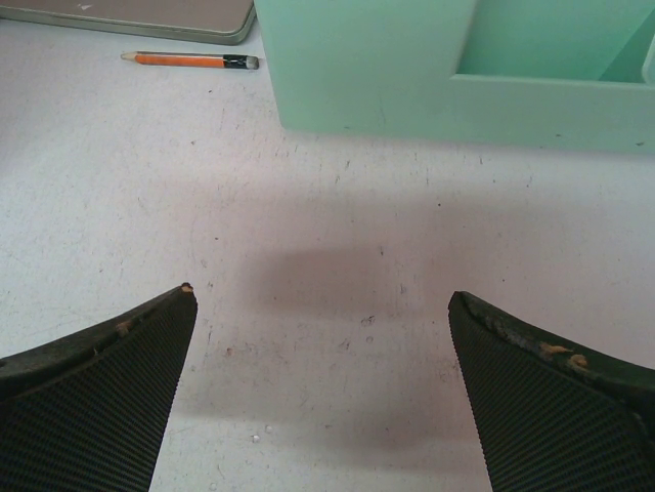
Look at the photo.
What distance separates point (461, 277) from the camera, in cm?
18.8 centimetres, roughly.

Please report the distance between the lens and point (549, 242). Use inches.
It's about 7.6 inches away.

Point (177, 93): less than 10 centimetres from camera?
no

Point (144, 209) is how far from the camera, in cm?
Estimated at 20.7 centimetres.

